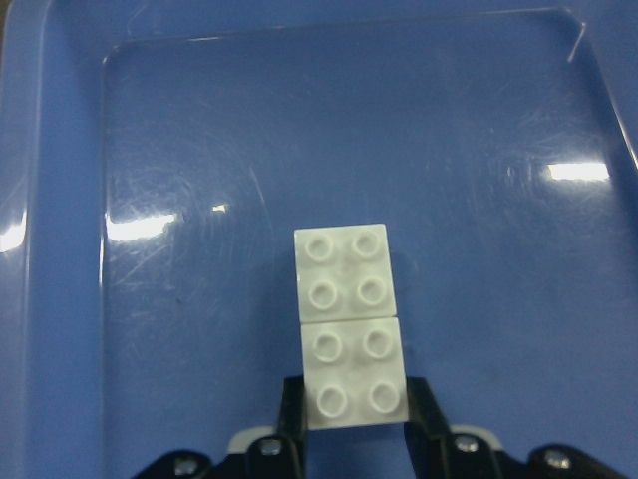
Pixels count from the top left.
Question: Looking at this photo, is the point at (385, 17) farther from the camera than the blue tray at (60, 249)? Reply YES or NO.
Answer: YES

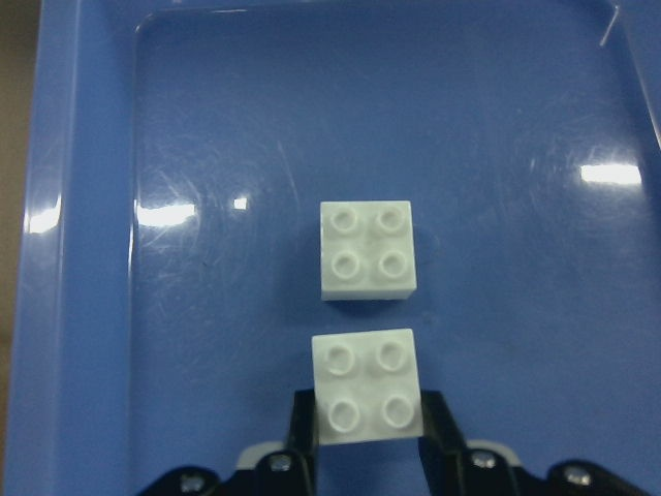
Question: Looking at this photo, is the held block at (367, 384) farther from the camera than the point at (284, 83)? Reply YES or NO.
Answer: NO

